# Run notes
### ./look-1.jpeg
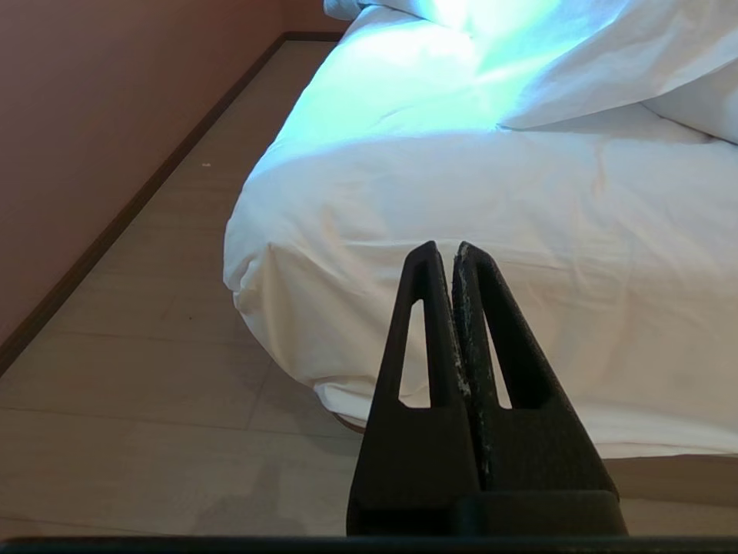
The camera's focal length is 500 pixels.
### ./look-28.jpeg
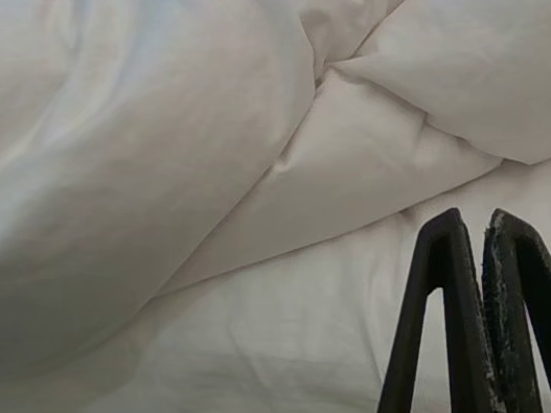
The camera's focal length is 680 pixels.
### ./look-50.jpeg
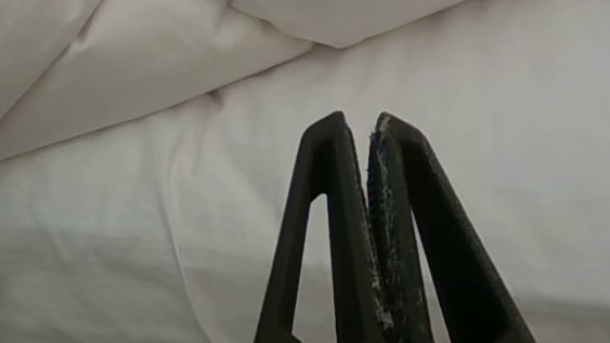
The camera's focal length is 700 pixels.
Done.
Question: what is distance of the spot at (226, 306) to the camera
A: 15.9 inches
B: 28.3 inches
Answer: A

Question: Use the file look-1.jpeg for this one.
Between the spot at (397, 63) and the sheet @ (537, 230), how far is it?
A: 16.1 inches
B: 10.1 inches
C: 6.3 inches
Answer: A

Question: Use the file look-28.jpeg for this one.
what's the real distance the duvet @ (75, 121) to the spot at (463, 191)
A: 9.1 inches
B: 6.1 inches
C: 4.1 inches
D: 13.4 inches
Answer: A

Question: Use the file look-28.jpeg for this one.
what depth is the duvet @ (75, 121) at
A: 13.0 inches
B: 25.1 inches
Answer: A

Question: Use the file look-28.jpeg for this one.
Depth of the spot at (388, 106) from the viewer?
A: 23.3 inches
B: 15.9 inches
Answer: B

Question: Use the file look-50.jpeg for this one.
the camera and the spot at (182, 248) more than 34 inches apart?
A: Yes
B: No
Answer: B

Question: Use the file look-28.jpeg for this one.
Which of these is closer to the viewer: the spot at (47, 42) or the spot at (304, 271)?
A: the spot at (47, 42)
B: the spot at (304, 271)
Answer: A

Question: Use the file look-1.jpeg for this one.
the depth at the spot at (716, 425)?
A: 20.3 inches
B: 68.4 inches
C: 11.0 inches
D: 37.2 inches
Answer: A

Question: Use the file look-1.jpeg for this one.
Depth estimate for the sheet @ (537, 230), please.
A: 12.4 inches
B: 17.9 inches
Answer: B

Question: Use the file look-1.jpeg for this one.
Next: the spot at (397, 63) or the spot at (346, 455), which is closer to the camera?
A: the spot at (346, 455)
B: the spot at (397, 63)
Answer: B

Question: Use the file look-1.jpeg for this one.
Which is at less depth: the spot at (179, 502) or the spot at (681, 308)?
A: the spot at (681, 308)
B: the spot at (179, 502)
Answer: A

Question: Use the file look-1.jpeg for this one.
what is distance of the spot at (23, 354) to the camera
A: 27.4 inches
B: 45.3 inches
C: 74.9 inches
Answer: B

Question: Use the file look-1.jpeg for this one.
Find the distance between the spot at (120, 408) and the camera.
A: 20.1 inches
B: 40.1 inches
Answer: B

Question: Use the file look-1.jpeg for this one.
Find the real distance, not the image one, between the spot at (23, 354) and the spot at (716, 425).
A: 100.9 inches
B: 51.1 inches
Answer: B

